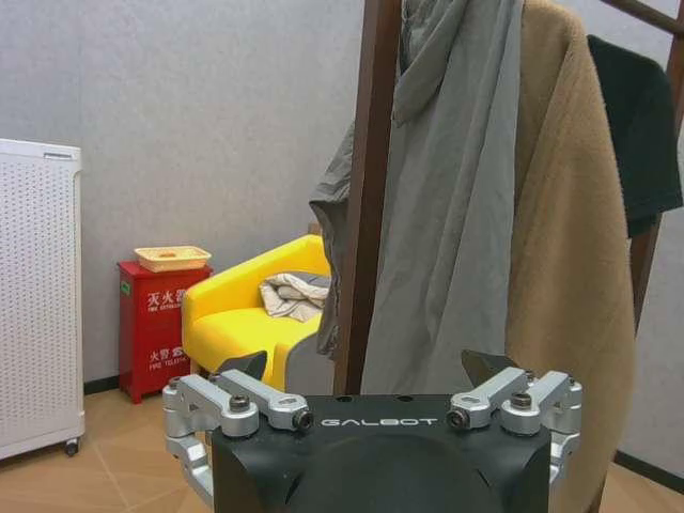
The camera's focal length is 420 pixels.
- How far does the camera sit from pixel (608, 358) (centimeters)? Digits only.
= 42.1
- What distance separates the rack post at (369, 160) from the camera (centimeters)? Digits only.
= 59.1
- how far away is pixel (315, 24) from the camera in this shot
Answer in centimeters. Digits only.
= 232.2
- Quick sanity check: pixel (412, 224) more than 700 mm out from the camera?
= no
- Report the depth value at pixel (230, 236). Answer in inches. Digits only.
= 86.8
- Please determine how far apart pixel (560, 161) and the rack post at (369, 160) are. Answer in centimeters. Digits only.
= 25.2
